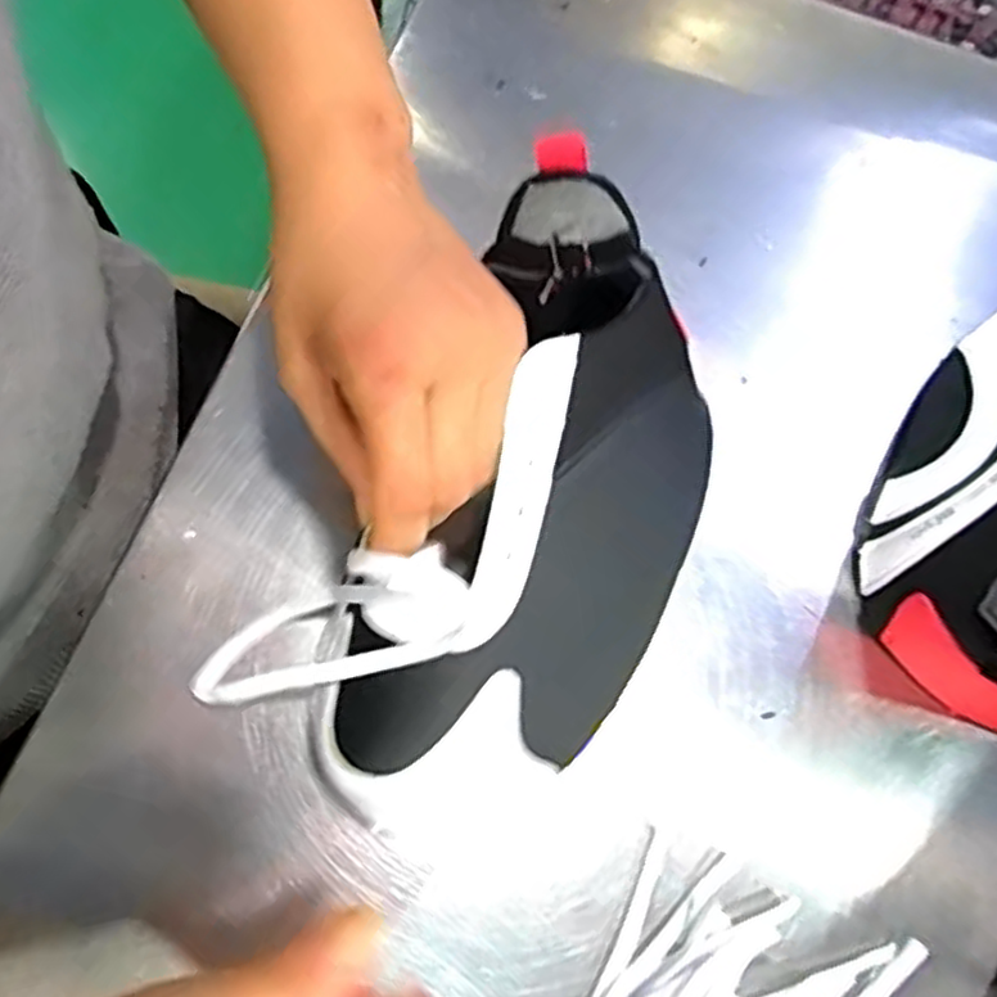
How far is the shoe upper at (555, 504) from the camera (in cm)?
30.0
